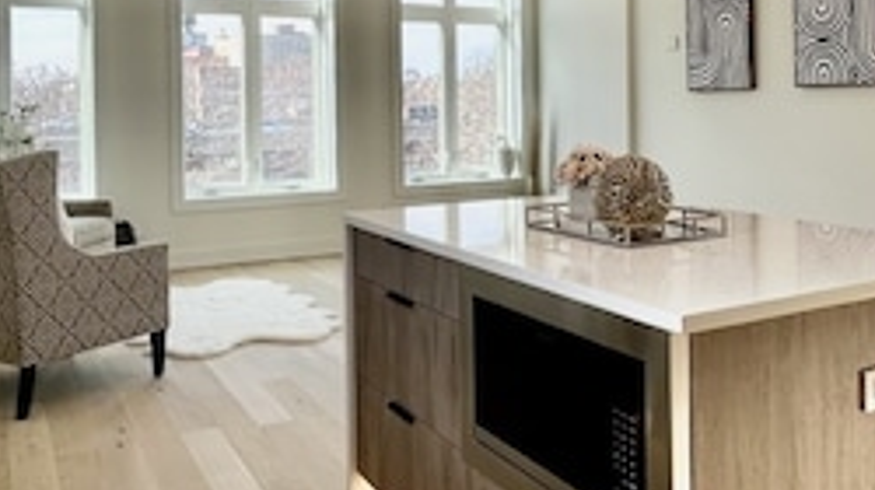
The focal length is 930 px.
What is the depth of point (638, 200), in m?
2.13
